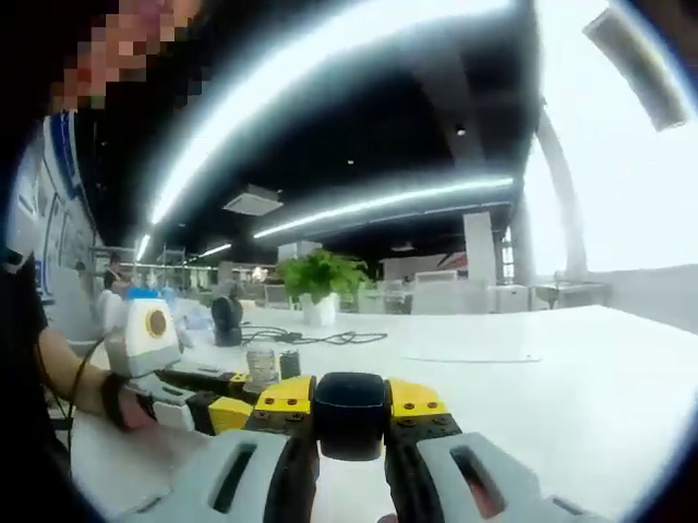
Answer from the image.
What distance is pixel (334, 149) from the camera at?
about 261.6 cm

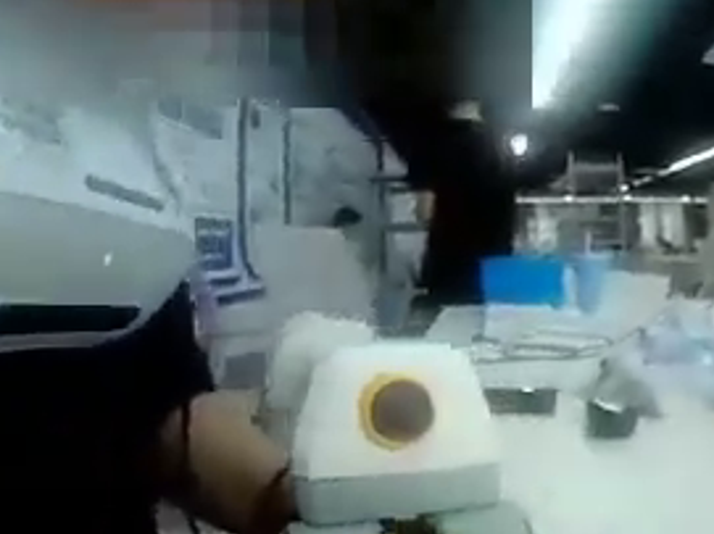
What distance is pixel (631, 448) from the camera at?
about 42.6 cm

